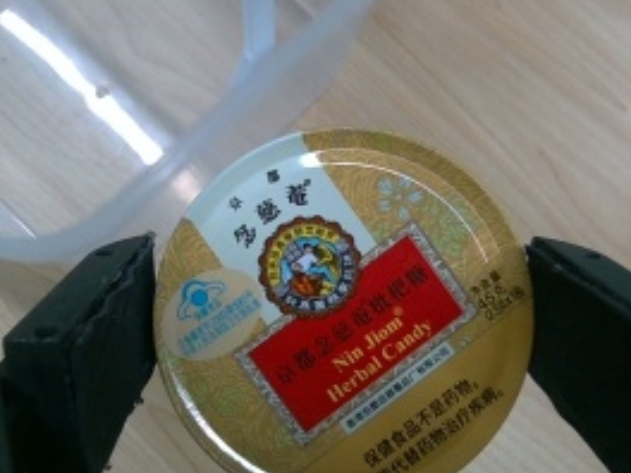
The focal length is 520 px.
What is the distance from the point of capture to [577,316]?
0.080 metres

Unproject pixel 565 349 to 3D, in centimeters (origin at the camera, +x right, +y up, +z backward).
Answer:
(3.9, -1.8, -8.4)

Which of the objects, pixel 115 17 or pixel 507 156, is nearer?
pixel 115 17

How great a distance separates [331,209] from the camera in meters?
0.085

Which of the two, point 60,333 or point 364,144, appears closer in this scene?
point 60,333

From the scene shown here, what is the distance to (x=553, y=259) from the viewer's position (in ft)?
0.285

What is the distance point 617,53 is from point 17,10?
32.5 cm

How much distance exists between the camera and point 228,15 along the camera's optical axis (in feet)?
0.864

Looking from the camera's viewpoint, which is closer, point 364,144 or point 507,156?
point 364,144

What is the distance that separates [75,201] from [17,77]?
0.220 feet

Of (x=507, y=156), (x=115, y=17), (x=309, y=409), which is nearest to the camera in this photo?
(x=309, y=409)

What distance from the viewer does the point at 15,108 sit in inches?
9.25

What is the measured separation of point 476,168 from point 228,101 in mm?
132

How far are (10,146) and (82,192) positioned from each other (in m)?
0.039

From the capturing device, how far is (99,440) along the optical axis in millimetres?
70

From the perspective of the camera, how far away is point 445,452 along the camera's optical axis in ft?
0.281

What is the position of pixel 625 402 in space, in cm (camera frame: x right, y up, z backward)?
(4.1, -2.2, -7.1)

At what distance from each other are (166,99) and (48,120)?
55 millimetres

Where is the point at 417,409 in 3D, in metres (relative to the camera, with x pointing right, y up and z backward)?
(0.016, -0.028, -0.085)

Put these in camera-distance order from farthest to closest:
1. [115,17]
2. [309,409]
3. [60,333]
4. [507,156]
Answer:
[507,156] → [115,17] → [309,409] → [60,333]

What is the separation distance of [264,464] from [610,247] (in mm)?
258

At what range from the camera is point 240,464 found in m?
0.082

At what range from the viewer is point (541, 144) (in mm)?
284
